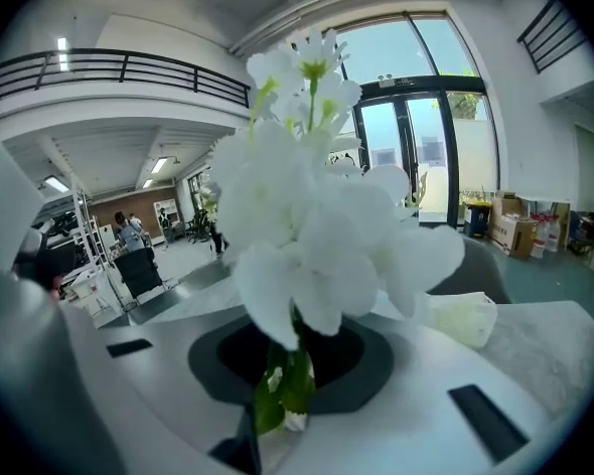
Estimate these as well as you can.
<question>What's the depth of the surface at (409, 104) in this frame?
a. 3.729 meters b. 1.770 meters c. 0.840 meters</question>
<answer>b</answer>
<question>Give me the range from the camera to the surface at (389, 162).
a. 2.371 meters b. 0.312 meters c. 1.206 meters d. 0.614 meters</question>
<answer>a</answer>
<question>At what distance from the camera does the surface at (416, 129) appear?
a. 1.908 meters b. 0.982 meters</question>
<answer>a</answer>
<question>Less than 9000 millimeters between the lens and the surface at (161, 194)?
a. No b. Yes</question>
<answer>b</answer>
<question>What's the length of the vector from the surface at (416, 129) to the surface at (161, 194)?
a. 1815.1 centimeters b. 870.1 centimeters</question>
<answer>b</answer>
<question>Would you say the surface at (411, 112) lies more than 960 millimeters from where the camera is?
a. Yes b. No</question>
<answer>a</answer>
